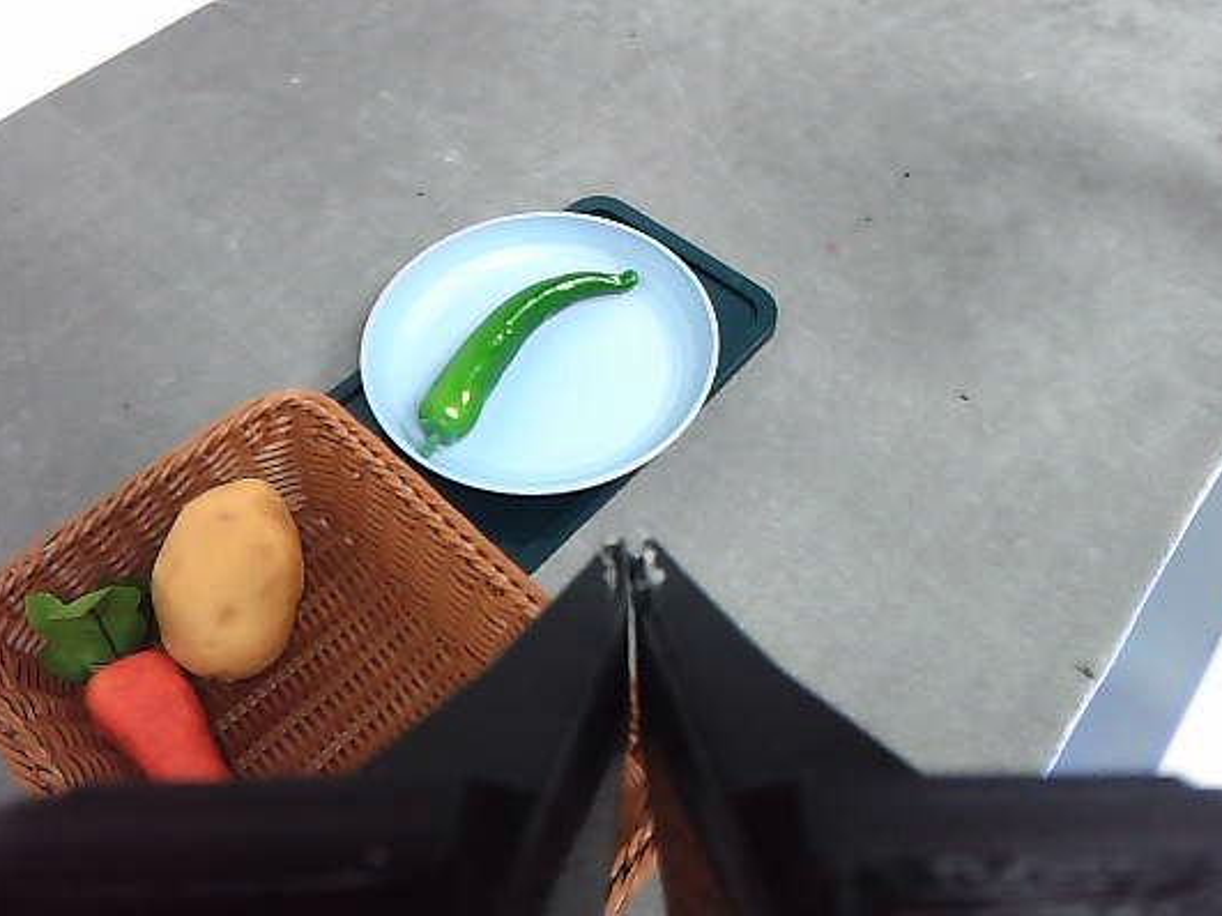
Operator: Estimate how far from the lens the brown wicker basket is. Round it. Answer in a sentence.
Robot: Its depth is about 51 cm.
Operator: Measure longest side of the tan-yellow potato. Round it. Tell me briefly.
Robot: Around 9 cm, longest side.
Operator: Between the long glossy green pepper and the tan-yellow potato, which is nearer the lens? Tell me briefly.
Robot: the tan-yellow potato
